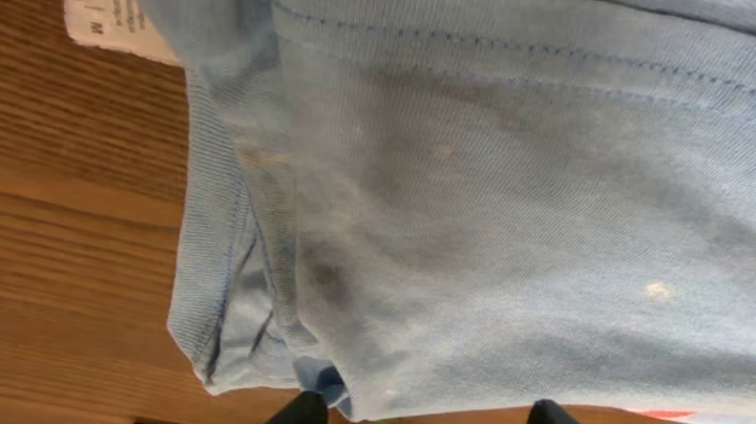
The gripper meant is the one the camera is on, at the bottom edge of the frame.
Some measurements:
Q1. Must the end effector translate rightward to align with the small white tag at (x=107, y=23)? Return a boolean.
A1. false

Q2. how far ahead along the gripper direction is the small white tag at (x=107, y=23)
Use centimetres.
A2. 4.0

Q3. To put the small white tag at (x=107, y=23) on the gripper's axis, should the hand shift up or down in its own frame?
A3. up

